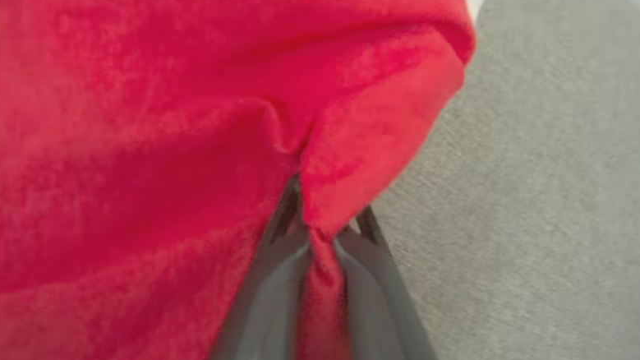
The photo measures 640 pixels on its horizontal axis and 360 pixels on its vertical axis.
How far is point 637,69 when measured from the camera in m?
0.19

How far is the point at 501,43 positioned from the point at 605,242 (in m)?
0.10

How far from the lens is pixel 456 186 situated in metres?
0.15

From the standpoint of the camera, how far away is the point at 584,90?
0.17m

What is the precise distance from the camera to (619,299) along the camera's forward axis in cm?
16.3

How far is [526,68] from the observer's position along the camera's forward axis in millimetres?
165

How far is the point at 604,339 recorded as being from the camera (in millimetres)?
159

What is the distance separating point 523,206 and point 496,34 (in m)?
0.07

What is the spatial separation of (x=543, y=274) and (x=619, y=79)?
0.345 feet

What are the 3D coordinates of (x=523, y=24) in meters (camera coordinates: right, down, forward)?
(0.090, -0.069, 0.169)

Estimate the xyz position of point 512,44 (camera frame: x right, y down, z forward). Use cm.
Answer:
(8.2, -5.8, 16.5)

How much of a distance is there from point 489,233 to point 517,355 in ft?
0.16

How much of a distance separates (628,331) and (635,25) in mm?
151

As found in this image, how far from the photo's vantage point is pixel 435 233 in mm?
145

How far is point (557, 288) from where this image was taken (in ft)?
0.51

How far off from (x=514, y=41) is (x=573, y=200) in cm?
7.2

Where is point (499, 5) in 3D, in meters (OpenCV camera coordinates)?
(0.078, -0.076, 0.167)

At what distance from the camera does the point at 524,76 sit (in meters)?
0.17
